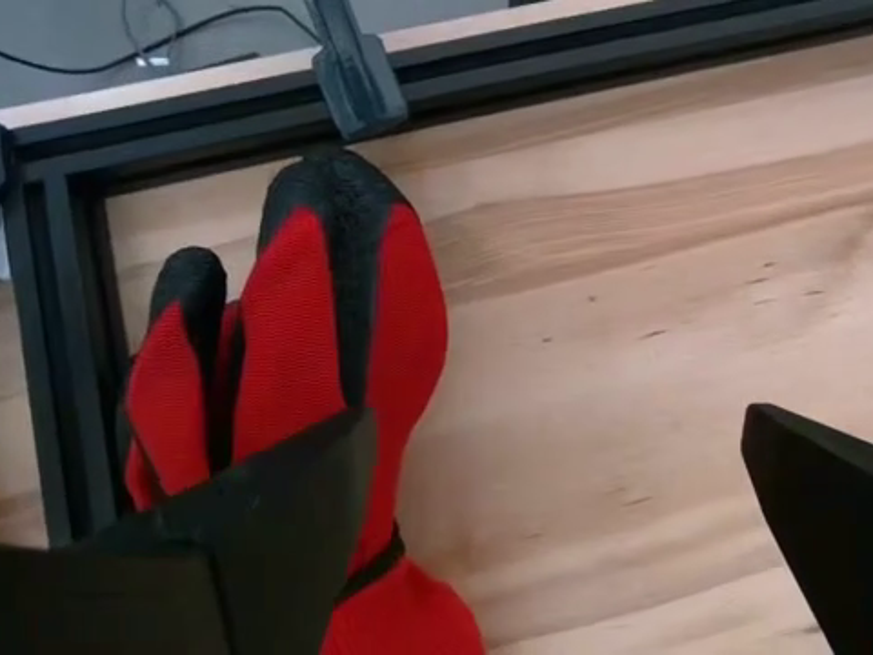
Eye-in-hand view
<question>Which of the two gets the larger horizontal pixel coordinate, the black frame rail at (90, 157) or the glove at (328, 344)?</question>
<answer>the glove</answer>
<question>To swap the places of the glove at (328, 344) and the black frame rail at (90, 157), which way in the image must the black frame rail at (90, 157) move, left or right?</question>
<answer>right</answer>
